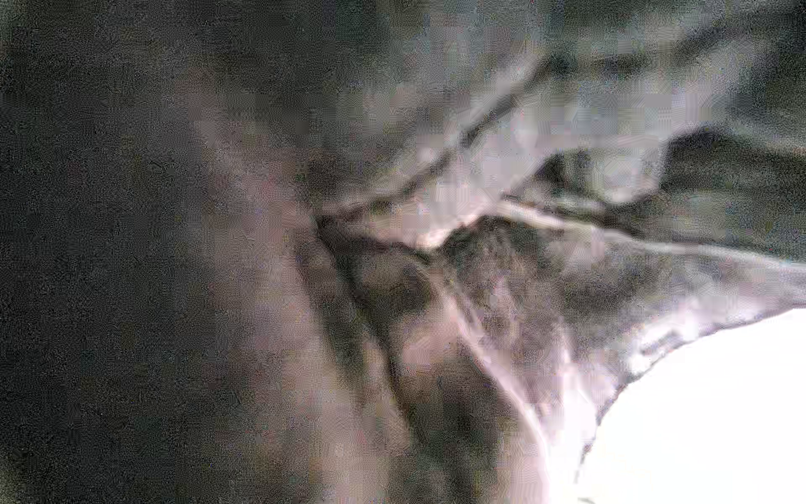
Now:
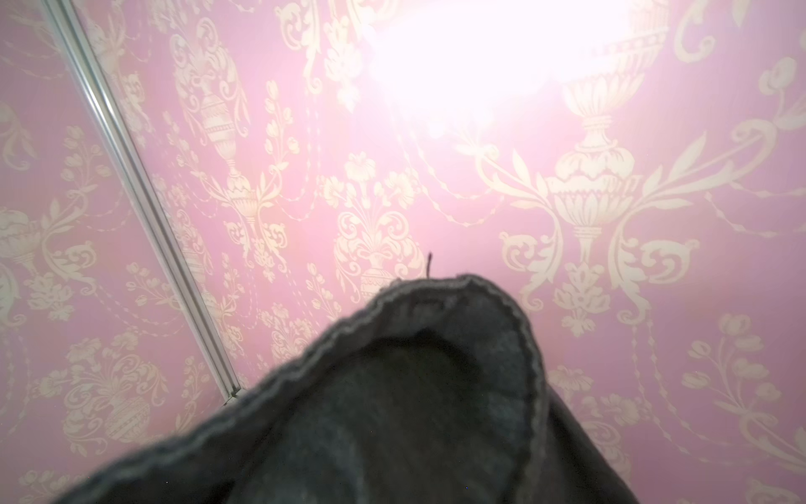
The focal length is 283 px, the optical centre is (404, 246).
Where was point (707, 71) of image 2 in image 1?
out of view
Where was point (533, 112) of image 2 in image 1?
out of view
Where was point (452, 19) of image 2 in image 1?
out of view
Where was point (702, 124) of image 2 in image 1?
out of view
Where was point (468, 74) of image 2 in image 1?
out of view
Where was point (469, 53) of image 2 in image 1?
out of view
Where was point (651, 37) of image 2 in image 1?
out of view
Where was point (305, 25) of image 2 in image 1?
out of view
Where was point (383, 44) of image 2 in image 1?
out of view
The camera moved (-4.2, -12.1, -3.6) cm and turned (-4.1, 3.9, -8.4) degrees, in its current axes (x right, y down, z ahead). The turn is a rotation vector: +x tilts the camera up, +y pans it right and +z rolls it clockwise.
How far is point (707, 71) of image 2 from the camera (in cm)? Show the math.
Match in image 1: out of view, so can't triangulate
Depth by eye ≈ 22.2 cm
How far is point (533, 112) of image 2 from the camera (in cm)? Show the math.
Match in image 1: out of view, so can't triangulate
Depth by eye ≈ 28.4 cm
